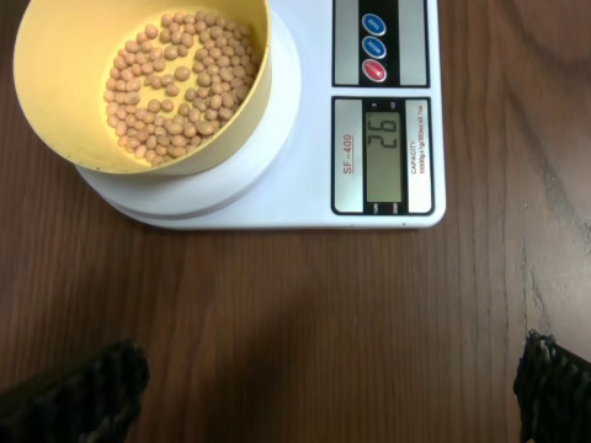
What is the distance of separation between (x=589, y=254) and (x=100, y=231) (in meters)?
0.288

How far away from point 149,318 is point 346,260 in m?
0.122

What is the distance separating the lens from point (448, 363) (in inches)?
8.07

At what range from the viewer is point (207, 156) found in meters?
0.180

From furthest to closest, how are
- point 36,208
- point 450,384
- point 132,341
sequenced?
point 36,208, point 132,341, point 450,384

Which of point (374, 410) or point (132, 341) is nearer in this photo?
point (374, 410)

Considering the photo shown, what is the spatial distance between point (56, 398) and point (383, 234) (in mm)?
179

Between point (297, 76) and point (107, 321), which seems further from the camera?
point (107, 321)

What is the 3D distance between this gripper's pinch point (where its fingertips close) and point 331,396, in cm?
13.5

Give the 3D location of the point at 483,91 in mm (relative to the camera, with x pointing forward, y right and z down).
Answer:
(228, 112, -78)

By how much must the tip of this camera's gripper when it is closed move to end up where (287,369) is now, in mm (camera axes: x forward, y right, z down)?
(127, -12, 48)

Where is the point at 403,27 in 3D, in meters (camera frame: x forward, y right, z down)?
(0.231, 0.064, -0.115)

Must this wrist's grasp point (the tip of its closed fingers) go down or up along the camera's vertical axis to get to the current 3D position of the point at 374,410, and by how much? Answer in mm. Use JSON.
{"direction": "down", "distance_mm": 67}

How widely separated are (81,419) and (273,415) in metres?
0.156

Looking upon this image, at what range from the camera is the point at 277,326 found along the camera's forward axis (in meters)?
0.228

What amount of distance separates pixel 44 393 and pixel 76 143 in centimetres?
15.1

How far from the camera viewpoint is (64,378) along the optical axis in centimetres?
7.6

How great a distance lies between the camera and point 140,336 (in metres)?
0.245

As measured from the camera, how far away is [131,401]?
9.9 centimetres

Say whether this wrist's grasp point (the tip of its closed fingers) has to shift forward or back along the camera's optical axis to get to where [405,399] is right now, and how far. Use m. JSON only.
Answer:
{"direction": "forward", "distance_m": 0.111}

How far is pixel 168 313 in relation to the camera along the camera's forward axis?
0.799 ft

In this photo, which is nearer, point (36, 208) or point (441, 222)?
point (441, 222)

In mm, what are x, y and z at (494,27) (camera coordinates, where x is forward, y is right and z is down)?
(234, 122, -120)

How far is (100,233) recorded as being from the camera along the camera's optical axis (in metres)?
0.264

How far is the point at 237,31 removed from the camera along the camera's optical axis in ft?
0.706

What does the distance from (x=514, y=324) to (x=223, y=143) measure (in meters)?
0.174

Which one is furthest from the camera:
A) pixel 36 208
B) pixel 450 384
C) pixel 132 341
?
pixel 36 208
